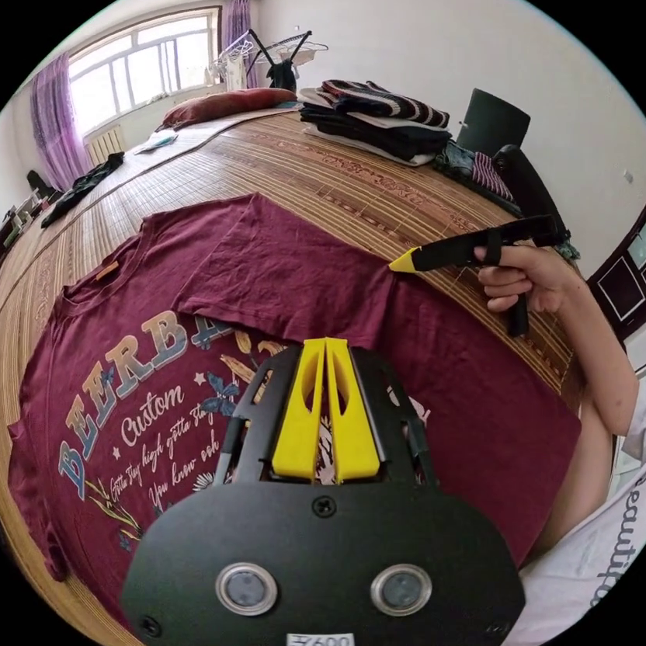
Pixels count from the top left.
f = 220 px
> What distance separates the point at (328, 157) from the camera in centimetres?
42.3cm
> How far away from the viewer does the point at (173, 199) sit in centimetres?
36.7cm
> What is the depth value of the point at (345, 171) in centimetres?
39.4cm
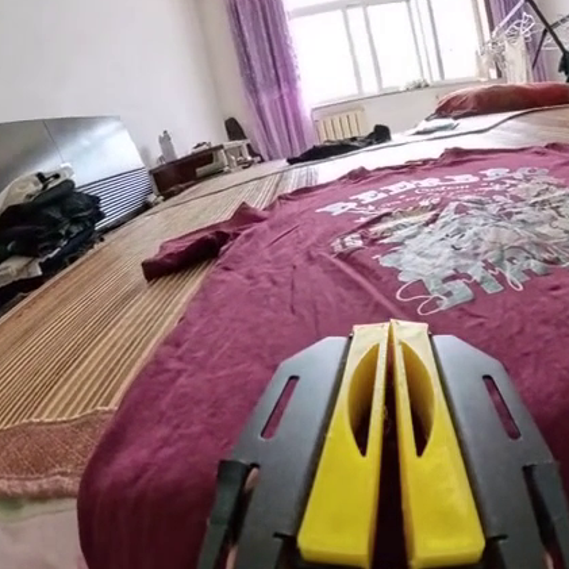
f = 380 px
> What distance separates the point at (108, 292) from the camera in centimetres?
57.0cm
> How far away from the viewer does the point at (248, 19) sit in centimetres?
397.4cm
> What is the depth value of the point at (483, 283) in centimetres?
24.9cm
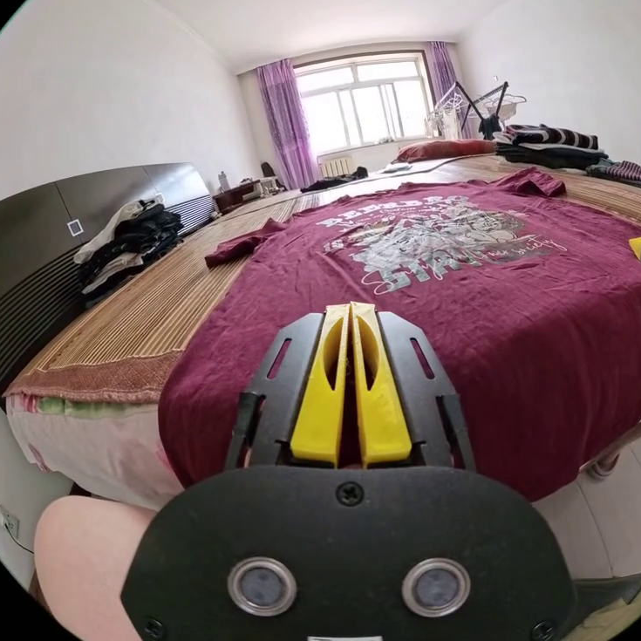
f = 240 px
> What distance separates the point at (279, 269) from the camera in centimetres?
38.4cm
> How far away from the viewer does the point at (320, 206) sit in centimetres?
77.5cm
> What is the depth value of the point at (403, 264) in centimetres?
28.8cm
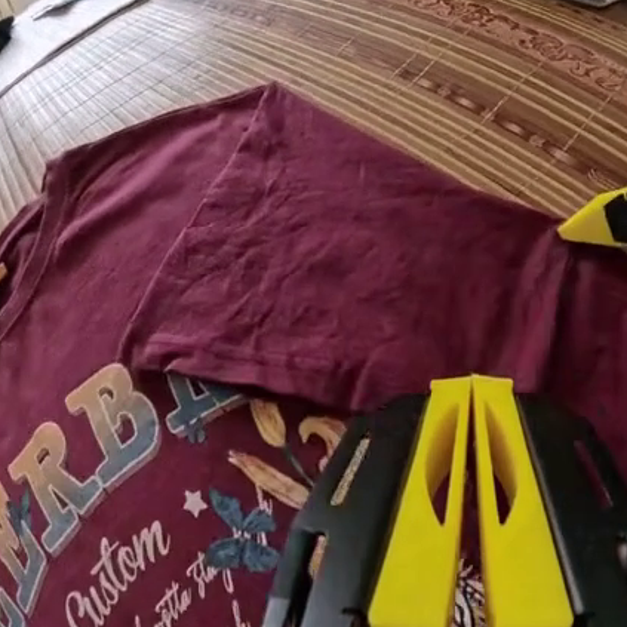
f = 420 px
> What distance separates the point at (243, 202) from the camera in centimetres?
29.4cm
> How far away from the viewer does the point at (552, 374) sit in centimetres?
19.0cm
> What is the depth value of the point at (473, 325) in centimetres?
21.4cm
